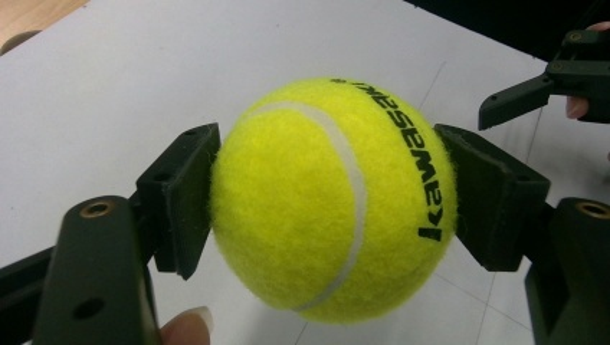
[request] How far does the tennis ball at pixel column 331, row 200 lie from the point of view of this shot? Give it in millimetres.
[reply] 73 mm
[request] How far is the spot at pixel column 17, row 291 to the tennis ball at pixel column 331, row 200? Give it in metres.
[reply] 0.068 m
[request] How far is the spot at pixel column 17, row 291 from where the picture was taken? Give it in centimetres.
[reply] 6.3 cm
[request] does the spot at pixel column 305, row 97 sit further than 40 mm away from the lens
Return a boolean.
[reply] true
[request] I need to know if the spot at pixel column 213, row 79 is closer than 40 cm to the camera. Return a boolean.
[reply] true
